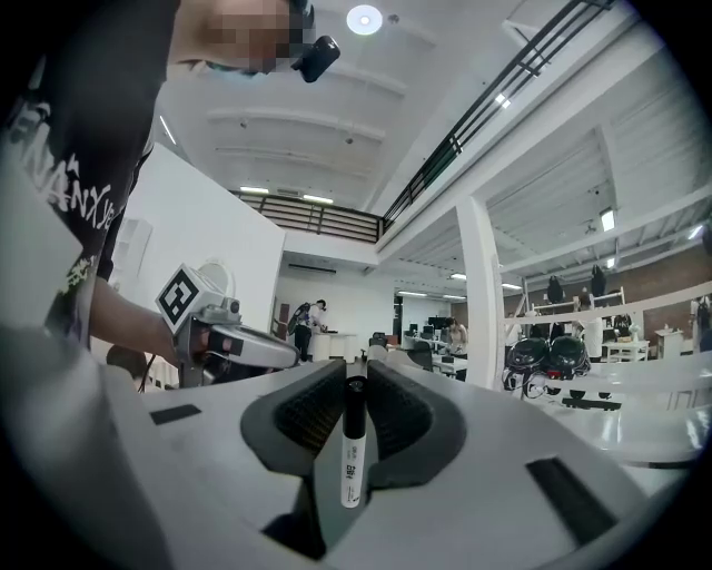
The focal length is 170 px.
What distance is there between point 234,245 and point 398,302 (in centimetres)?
523.7

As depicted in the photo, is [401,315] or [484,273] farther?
[401,315]

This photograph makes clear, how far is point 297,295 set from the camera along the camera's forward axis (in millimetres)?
4372

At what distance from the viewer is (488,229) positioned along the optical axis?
4.446 ft

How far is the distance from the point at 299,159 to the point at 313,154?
0.53 m

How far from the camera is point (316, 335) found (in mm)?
3995

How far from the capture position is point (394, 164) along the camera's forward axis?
375.9 centimetres

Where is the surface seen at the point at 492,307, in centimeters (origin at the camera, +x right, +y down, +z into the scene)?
(111.1, 21.3, 115.5)

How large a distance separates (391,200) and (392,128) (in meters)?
2.44

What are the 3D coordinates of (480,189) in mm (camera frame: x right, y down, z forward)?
(1189, -885, 1291)

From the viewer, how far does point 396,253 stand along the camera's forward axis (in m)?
3.13

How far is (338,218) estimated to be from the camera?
3869mm

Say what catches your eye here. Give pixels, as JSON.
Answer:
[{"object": "black cap", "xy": [354, 418]}]

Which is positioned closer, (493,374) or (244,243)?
(493,374)

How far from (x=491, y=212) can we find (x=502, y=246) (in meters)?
1.12

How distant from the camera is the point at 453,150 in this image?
6.067ft

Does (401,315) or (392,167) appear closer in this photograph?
(392,167)

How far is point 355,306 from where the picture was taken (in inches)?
185.54
